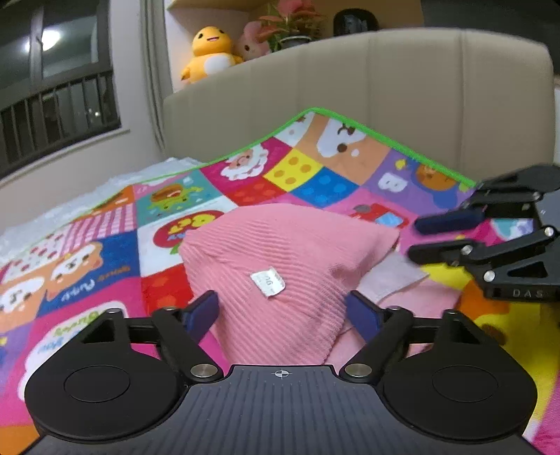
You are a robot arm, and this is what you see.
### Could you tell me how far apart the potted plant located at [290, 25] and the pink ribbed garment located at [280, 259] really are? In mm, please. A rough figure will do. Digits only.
839

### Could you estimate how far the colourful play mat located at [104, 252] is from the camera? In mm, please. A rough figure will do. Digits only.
379

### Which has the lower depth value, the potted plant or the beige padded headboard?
beige padded headboard

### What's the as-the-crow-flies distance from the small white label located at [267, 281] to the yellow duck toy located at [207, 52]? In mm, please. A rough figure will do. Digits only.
1321

